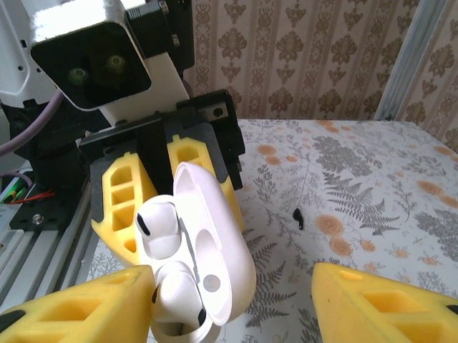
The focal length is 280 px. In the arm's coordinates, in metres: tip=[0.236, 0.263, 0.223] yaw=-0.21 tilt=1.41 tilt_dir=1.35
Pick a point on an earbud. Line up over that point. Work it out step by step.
Earbud: at (156, 221)
Going straight down, the gripper lands at: (234, 277)
Error right in the picture ≈ -0.029 m
Error up in the picture ≈ 0.018 m
Picture right, in the arm's axes = (cos(yaw), sin(yaw)) = (cos(-0.21), sin(-0.21)) = (0.978, -0.208)
Picture up, in the arm's axes = (-sin(yaw), cos(yaw)) = (0.208, 0.978)
Move = error right · picture right + error up · picture up = -0.029 · (0.978, -0.208) + 0.018 · (0.208, 0.978) = (-0.025, 0.024) m
Target = tip + move = (0.236, 0.263) + (-0.025, 0.024) = (0.211, 0.287) m
Distance to move = √((-0.025)² + 0.024²) = 0.035 m
Lined up already (within 0.02 m)? 0.035 ≥ 0.02, so no
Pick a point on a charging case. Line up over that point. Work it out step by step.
Charging case: at (212, 253)
Going straight down, the gripper lands at: (234, 277)
Error right in the picture ≈ -0.007 m
Error up in the picture ≈ 0.006 m
Picture right, in the arm's axes = (cos(yaw), sin(yaw)) = (cos(-0.21), sin(-0.21)) = (0.978, -0.208)
Picture up, in the arm's axes = (-sin(yaw), cos(yaw)) = (0.208, 0.978)
Move = error right · picture right + error up · picture up = -0.007 · (0.978, -0.208) + 0.006 · (0.208, 0.978) = (-0.006, 0.007) m
Target = tip + move = (0.236, 0.263) + (-0.006, 0.007) = (0.230, 0.270) m
Distance to move = √((-0.006)² + 0.007²) = 0.009 m
Lined up already (within 0.02 m)? 0.009 < 0.02, so yes
